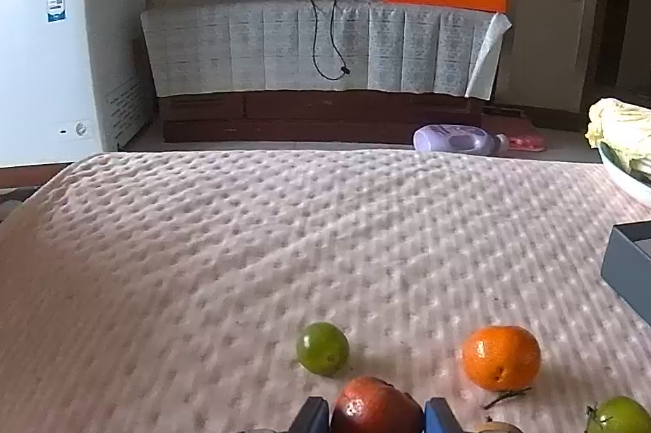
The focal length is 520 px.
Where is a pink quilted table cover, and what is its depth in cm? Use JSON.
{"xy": [142, 299], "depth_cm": 31.3}
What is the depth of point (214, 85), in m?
1.668
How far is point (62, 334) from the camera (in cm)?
28.0
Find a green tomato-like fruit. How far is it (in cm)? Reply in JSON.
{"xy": [322, 343], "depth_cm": 26.4}
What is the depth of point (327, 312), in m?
0.318
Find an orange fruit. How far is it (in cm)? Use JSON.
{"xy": [501, 359], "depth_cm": 24.8}
